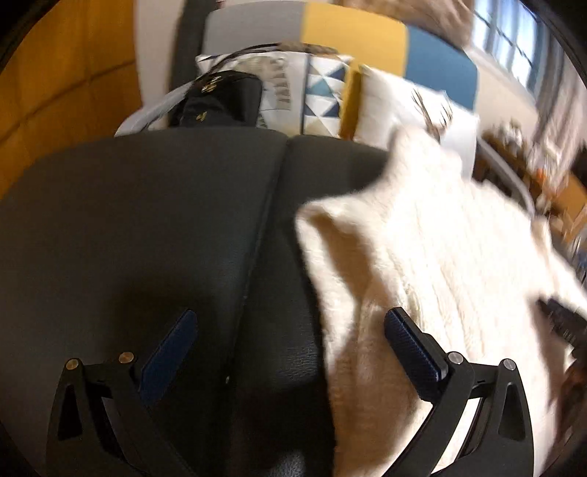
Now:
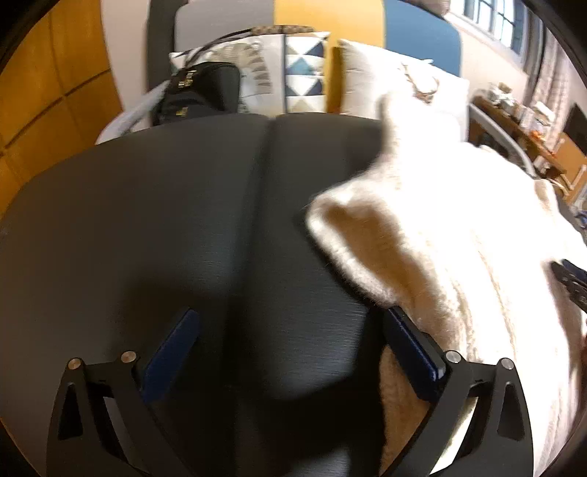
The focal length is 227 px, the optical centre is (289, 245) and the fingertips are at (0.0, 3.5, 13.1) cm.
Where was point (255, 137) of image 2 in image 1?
[269, 152]
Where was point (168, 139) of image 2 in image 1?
[184, 142]
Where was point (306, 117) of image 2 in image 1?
[321, 140]
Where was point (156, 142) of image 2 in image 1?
[171, 143]
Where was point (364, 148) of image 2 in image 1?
[366, 175]
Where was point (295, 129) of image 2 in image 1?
[309, 150]
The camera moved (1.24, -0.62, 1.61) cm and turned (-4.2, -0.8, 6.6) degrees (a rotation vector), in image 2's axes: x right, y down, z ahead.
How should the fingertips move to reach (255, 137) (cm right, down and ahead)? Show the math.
Match in image 1: (269, 152)
Lens distortion: too large to triangulate
Estimated depth ≈ 20.3 cm
Right of the camera ≈ -3.3 cm
Down from the camera ≈ -10.6 cm
Offset = (right, down, depth) − fingertips = (-3.3, -10.6, 20.3) − (0.0, 3.5, 13.1) = (-3.3, -14.1, 7.2) cm
Between the fingers? no
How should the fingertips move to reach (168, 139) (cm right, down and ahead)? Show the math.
Match in image 1: (184, 142)
Lens distortion: too large to triangulate
Estimated depth ≈ 21.5 cm
Right of the camera ≈ -14.1 cm
Down from the camera ≈ -12.3 cm
Offset = (right, down, depth) − fingertips = (-14.1, -12.3, 21.5) − (0.0, 3.5, 13.1) = (-14.1, -15.8, 8.4) cm
Between the fingers? no
